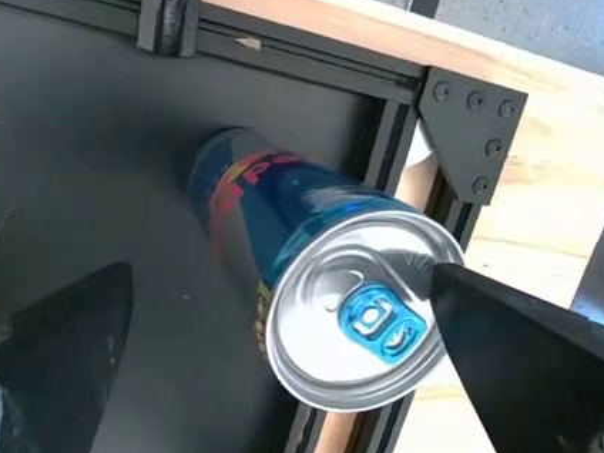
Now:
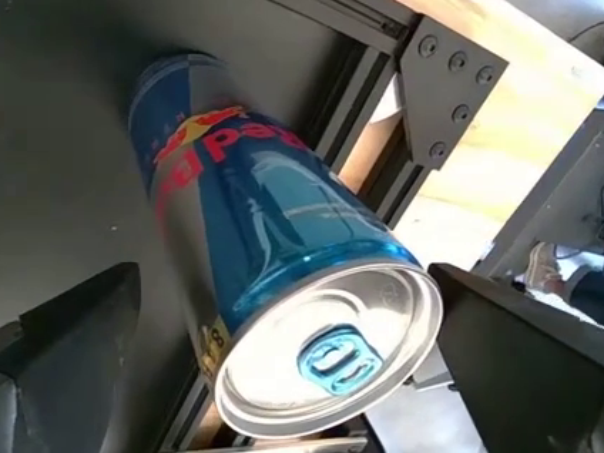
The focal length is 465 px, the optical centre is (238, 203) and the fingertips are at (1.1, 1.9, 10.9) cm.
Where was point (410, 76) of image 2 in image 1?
[432, 119]
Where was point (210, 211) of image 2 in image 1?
[250, 213]
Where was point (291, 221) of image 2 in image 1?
[309, 200]
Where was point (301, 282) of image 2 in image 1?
[318, 233]
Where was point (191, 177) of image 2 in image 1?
[234, 200]
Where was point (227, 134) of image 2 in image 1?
[260, 166]
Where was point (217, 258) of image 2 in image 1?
[256, 243]
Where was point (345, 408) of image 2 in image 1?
[404, 383]
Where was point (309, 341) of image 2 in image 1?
[345, 296]
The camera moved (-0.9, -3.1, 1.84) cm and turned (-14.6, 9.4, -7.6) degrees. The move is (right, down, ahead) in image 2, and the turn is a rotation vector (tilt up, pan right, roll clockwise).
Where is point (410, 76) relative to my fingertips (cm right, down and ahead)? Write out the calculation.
Same point in image 1: (432, 119)
Lens distortion: small
With the camera's turn undone = (432, 119) rotated by (14.6, -9.4, 7.6) degrees = (375, 20)
Disparity in y = 20 - 76 = -56 px
Pixels from centre = 20 - 203 = -183 px
Depth = (focal length * move down - pixels from centre * move ahead) / disparity = (465 * (-3.1) - (-183) * 1.84) / (-56) = (-1441.5 - (-336.72)) / (-56) = -1104.78 / (-56) = 19.7 cm
Right of the camera = (x - centre x) * depth / focal length = (410 - 238) * 19.7 / 465 = 7.3 cm
Down from the camera = (y - centre y) * depth / focal length = (76 - 203) * 19.7 / 465 = -5.4 cm
Offset = (right, down, depth) - fingertips = (7.3, -5.4, 19.7) - (1.1, 1.9, 10.9) = (6.2, -7.3, 8.8) cm
Between the fingers? no
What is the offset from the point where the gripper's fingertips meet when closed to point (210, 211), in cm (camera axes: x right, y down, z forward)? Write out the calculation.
Same point in image 1: (250, 213)
Lens distortion: small
With the camera's turn undone = (250, 213) rotated by (14.6, -9.4, 7.6) degrees = (179, 88)
Disparity in y = 88 - 211 = -123 px
Pixels from centre = 88 - 203 = -115 px
Depth = (focal length * move down - pixels from centre * move ahead) / disparity = (465 * (-3.1) - (-115) * 1.84) / (-123) = (-1441.5 - (-211.6)) / (-123) = -1229.9 / (-123) = 10.0 cm
Right of the camera = (x - centre x) * depth / focal length = (210 - 238) * 10.0 / 465 = -0.6 cm
Down from the camera = (y - centre y) * depth / focal length = (211 - 203) * 10.0 / 465 = 0.2 cm
Offset = (right, down, depth) - fingertips = (-0.6, 0.2, 10.0) - (1.1, 1.9, 10.9) = (-1.7, -1.7, -0.9) cm
Between the fingers? no
